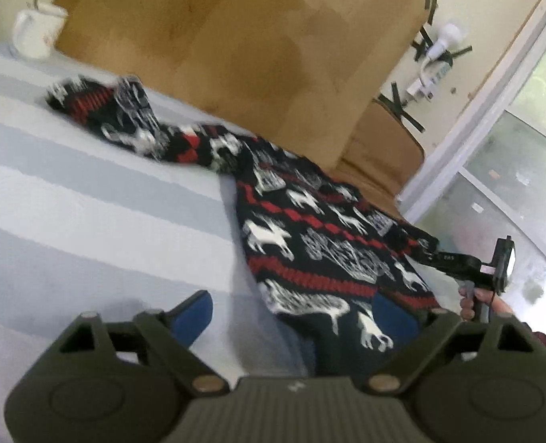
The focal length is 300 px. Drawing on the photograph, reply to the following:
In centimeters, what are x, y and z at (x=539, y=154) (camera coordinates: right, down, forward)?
(77.6, -20.3, 59.2)

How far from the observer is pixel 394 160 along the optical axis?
82.2cm

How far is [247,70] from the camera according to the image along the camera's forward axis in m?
0.573

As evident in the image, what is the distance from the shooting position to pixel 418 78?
659 mm

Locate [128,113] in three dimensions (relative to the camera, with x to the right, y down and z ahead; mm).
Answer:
(-163, -119, 289)

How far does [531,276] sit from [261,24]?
0.909m

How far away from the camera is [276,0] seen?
18.73 inches

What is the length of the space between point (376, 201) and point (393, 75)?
347 millimetres

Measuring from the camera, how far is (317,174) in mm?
593

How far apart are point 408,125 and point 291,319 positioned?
2.567ft

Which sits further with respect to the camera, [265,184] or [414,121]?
[414,121]

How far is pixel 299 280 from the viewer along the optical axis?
270 millimetres

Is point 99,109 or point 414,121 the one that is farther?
point 414,121

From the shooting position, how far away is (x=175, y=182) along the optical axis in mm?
302

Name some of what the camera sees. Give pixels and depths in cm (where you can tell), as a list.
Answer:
- mug [37, 33]
- sweater [317, 239]: 36.1 cm

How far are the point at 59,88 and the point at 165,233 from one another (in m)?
0.222

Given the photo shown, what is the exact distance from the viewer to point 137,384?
5.6 centimetres

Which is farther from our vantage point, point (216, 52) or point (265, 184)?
point (216, 52)
